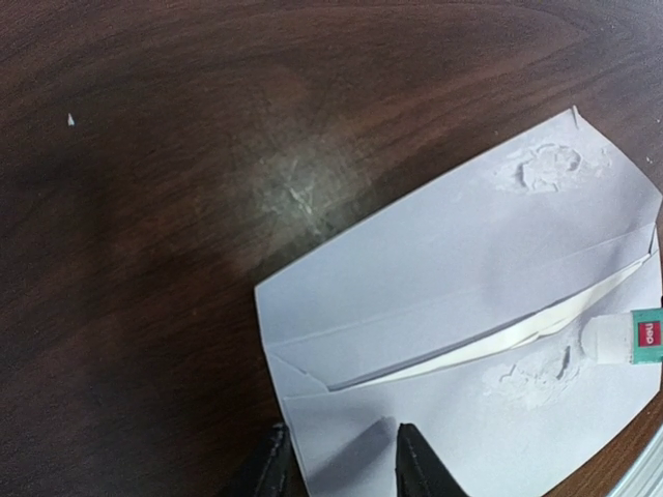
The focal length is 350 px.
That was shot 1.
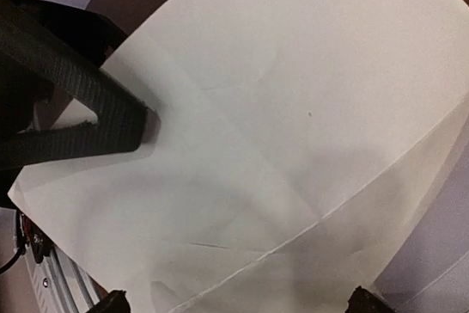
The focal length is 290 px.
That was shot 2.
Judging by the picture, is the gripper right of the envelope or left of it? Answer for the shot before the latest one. left
